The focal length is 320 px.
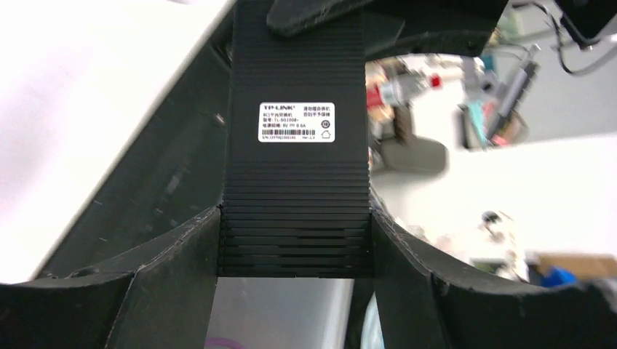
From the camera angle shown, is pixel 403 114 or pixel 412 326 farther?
pixel 403 114

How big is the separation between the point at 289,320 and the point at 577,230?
2245 mm

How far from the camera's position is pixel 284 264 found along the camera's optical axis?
129 mm

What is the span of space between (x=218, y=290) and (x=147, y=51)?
0.298 m

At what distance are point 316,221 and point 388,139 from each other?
197.3 cm

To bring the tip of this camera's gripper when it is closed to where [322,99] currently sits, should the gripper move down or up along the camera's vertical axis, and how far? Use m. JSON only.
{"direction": "up", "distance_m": 0.053}

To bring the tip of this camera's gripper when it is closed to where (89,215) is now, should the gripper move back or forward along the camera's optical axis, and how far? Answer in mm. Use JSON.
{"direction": "forward", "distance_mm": 134}

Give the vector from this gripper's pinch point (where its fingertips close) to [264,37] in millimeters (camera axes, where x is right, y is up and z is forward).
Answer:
(-15, 86, 4)

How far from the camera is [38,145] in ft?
0.839

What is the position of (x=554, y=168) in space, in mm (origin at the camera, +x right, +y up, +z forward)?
(1734, 72, 2181)

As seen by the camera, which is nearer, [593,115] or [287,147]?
[287,147]

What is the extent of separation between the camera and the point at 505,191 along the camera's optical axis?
2259 millimetres

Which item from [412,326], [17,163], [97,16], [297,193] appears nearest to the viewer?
[412,326]

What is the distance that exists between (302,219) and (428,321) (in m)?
0.073

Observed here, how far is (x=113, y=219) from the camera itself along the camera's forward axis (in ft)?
0.986

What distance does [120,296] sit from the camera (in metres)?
0.063

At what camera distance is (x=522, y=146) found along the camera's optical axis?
234.2 centimetres

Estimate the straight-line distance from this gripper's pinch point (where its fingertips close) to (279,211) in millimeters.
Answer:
18

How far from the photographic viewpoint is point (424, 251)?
91 millimetres

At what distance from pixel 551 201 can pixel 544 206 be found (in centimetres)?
6.1

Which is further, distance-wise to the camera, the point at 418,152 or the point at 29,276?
the point at 418,152

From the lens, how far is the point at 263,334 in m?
0.470

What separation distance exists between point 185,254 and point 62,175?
0.247 metres

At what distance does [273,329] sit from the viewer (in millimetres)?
489

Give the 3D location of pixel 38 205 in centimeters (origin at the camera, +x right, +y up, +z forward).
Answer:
(-21.8, -2.2, 25.2)

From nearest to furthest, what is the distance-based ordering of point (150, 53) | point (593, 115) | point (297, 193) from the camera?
1. point (297, 193)
2. point (150, 53)
3. point (593, 115)

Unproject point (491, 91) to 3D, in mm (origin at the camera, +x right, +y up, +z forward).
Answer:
(426, 201, 720)
